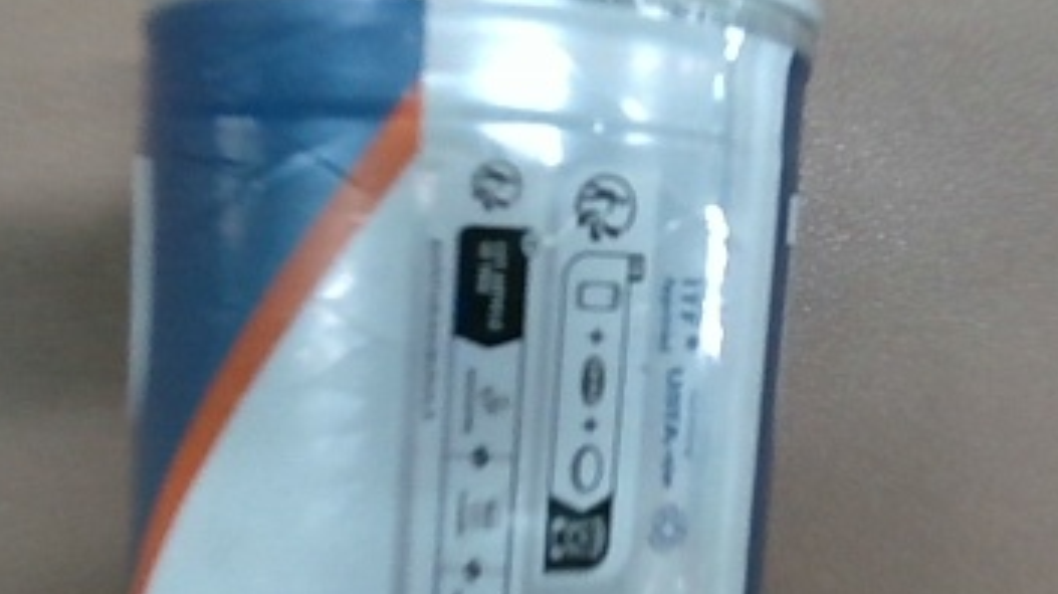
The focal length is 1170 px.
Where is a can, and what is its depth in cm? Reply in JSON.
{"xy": [468, 203], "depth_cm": 10.2}
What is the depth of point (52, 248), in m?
0.168
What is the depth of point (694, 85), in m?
0.107
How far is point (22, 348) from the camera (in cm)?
16.9
